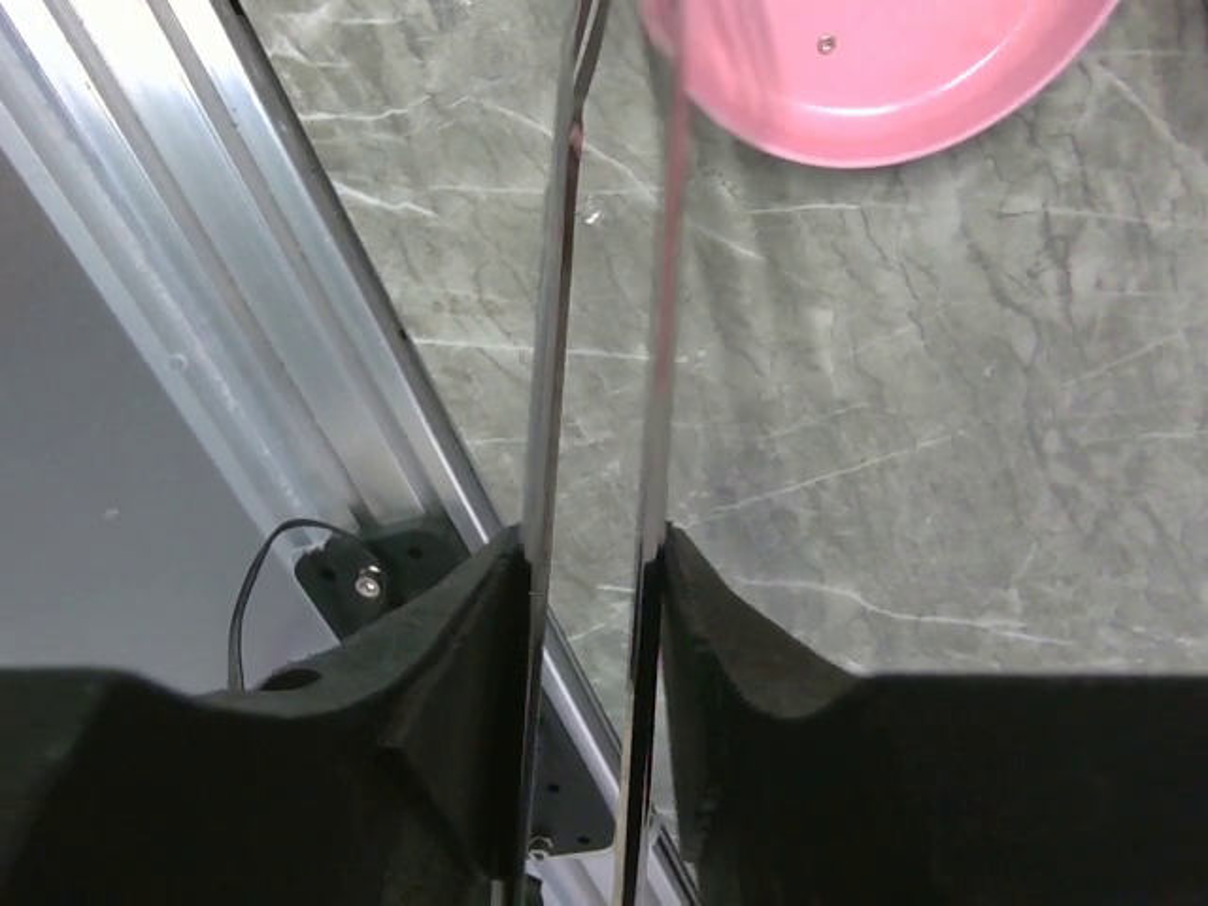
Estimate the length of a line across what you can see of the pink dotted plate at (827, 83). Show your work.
Actual size ~ 8.8 cm
Edges: (687, 83), (1046, 83)
Size in the image = 1046 - 687 = 359 px
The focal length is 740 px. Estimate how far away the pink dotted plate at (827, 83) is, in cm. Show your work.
Depth = focal length * actual size / size in the image = 740 * 8.8 / 359 = 18.1 cm
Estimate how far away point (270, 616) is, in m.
0.322
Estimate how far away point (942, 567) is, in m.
0.277
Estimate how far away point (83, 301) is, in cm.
25.5
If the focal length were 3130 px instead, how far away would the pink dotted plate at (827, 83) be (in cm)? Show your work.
Depth = focal length * actual size / size in the image = 3130 * 8.8 / 359 = 76.7 cm
